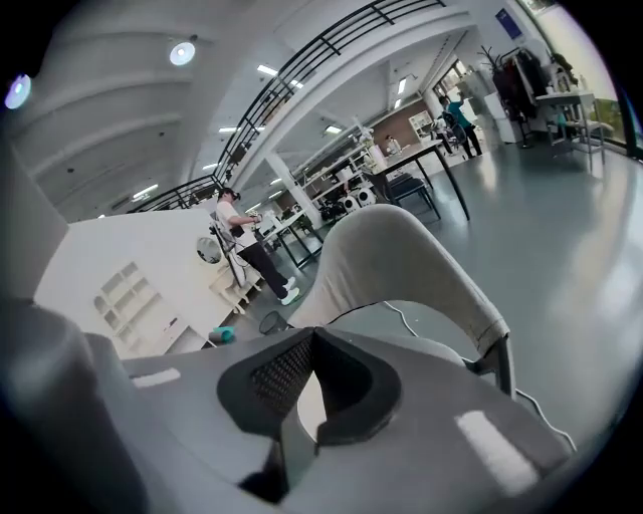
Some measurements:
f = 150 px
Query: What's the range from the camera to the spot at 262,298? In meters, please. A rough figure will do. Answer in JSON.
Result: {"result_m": 2.4}
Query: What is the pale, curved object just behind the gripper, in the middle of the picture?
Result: It is a chair with a rounded, light grey back.
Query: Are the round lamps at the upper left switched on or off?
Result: Switched on
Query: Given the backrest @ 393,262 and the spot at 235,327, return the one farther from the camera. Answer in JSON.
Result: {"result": "spot at 235,327"}
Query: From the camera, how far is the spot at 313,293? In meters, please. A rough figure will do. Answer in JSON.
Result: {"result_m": 0.4}
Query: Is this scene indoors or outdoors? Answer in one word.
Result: Indoors
